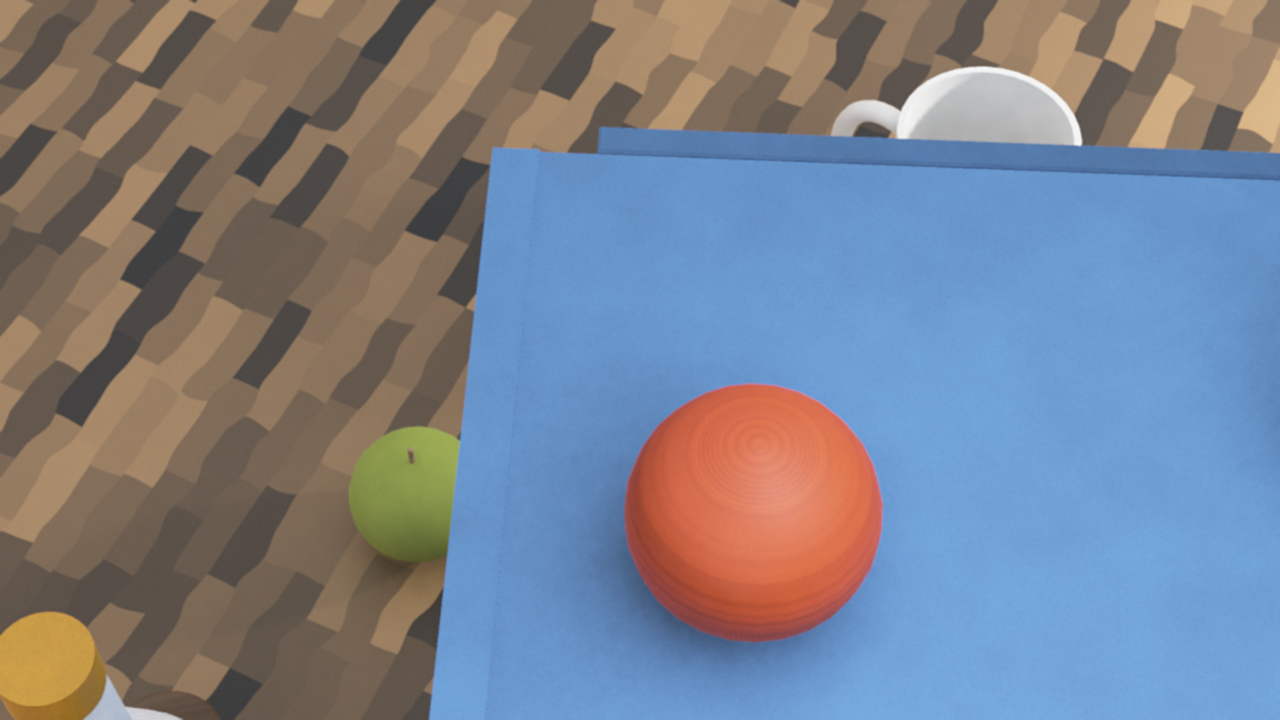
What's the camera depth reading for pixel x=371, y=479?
approx. 94 centimeters
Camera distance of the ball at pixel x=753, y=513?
approx. 45 centimeters
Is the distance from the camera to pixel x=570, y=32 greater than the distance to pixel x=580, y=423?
yes
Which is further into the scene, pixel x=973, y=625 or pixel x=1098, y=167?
pixel x=1098, y=167
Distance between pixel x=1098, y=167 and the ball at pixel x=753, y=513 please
approx. 36 centimeters
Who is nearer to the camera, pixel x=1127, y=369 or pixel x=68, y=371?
pixel x=1127, y=369
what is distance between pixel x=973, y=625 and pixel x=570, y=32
approx. 72 centimeters
